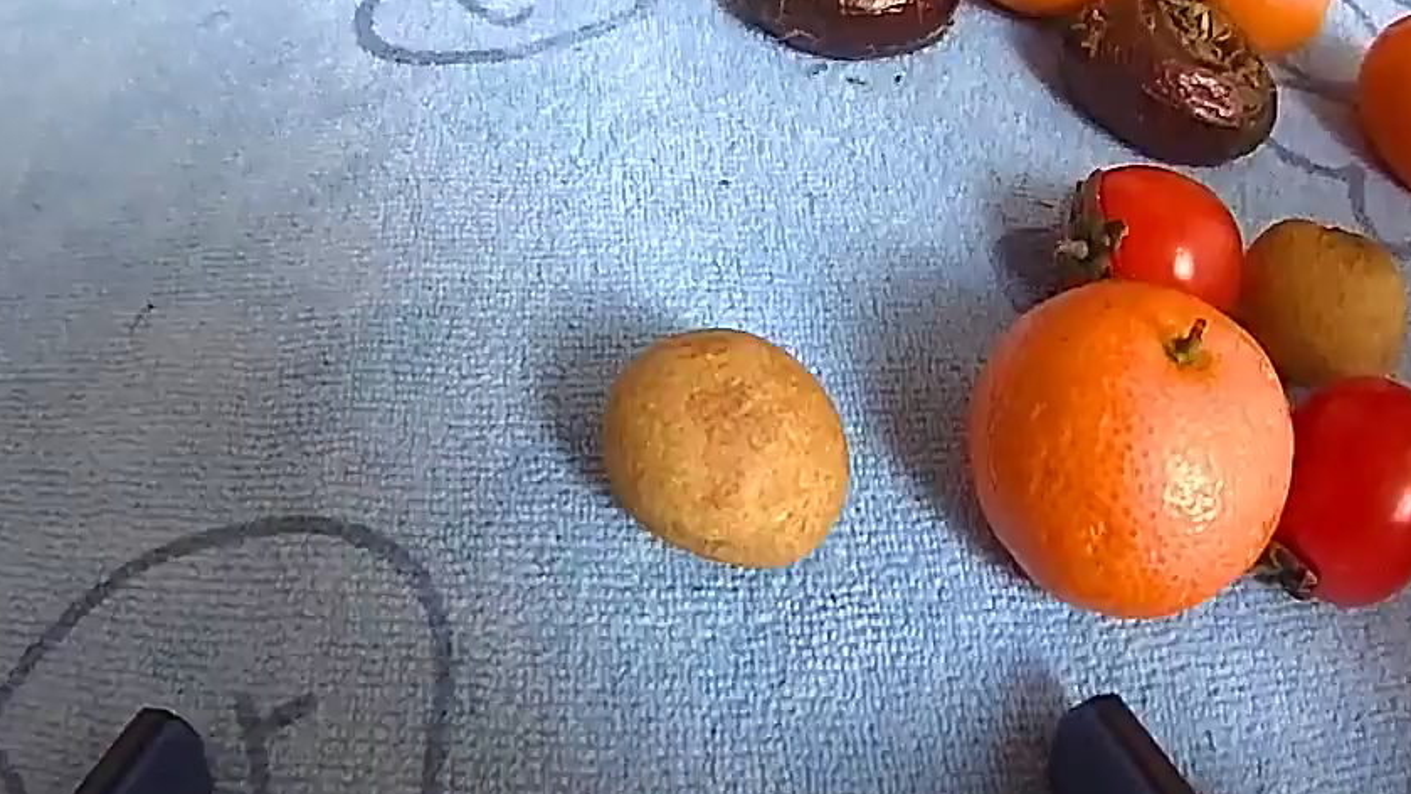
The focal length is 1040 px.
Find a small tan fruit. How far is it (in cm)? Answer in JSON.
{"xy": [725, 453], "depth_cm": 10.6}
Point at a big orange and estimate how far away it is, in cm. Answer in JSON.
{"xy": [1127, 429], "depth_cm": 9.8}
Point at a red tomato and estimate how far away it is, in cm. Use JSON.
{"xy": [1371, 505], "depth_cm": 10.0}
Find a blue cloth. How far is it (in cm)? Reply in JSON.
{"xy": [128, 263], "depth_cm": 15.0}
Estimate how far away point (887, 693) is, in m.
0.11
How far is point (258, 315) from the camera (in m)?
0.14
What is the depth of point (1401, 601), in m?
0.11
